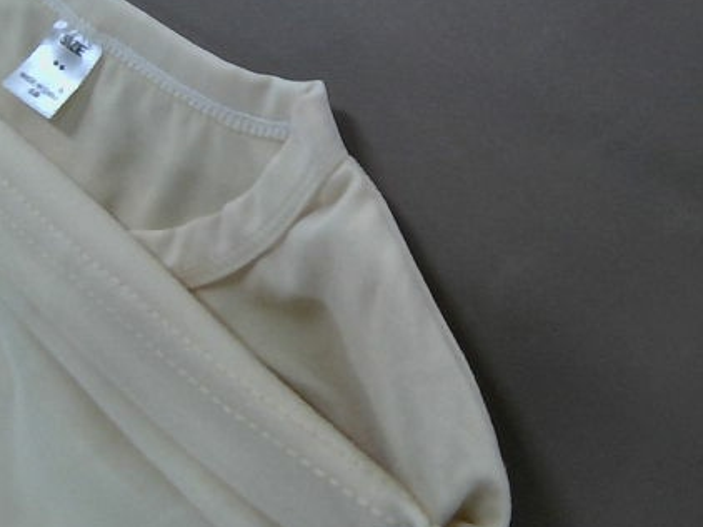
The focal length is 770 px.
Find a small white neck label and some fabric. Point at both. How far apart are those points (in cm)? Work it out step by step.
Small white neck label: at (54, 70), depth ≈ 23.1 cm
Fabric: at (135, 329), depth ≈ 19.4 cm
Offset in the image plane ≈ 7.8 cm
Depth offset = 23.1 - 19.4 = 3.7 cm
Straight-line distance = √(offset in the image plane² + depth offset²) = √(7.8² + 3.7²) = 8.6 cm
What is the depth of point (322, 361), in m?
0.193
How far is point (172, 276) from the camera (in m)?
0.203
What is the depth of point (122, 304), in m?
0.197
